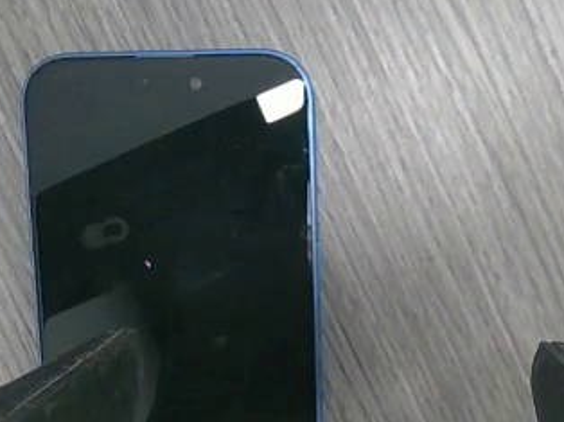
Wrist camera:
As far as I can tell, the blue phone located at x=175, y=316 is 185 mm from the camera.
As far as I can tell, the point at x=24, y=363 is 190 mm from the camera.
As far as I can tell, the point at x=58, y=128 is 186 mm from the camera.
As far as I can tell, the point at x=340, y=275 is 185 mm from the camera.
As far as I can tell, the point at x=255, y=56 is 184 mm from the camera.
